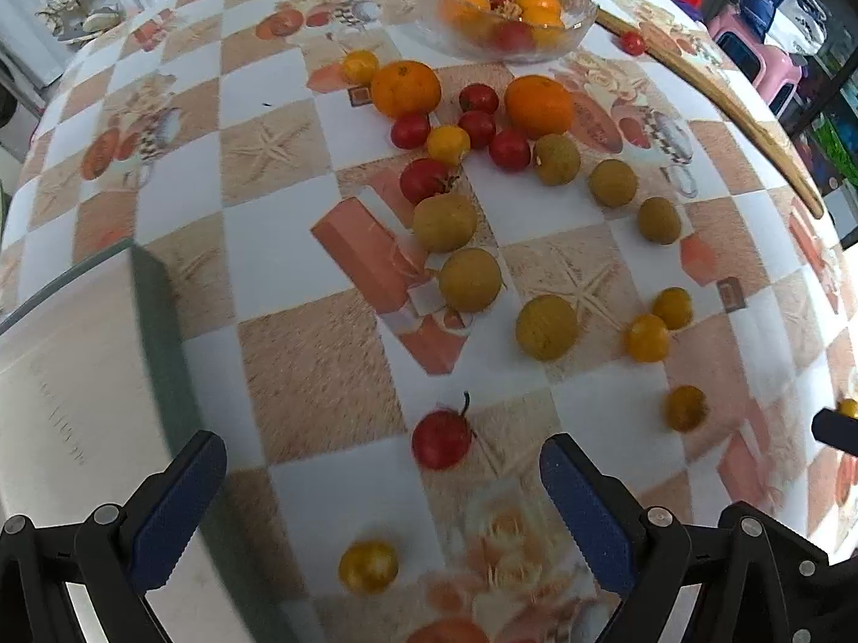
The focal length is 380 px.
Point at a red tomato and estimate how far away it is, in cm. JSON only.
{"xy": [508, 148], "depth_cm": 16.1}
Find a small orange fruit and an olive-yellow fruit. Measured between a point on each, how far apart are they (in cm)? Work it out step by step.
Small orange fruit: pixel (647, 336), depth ≈ 13.5 cm
Olive-yellow fruit: pixel (470, 279), depth ≈ 14.3 cm
Gap in the image plane ≈ 8.5 cm
Depth gap = 14.3 - 13.5 = 0.8 cm
Distance = √(gap in the image plane² + depth gap²) = √(8.5² + 0.8²) = 8.5 cm
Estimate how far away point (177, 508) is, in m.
0.074
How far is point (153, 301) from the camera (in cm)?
15.2
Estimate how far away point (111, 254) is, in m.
0.148
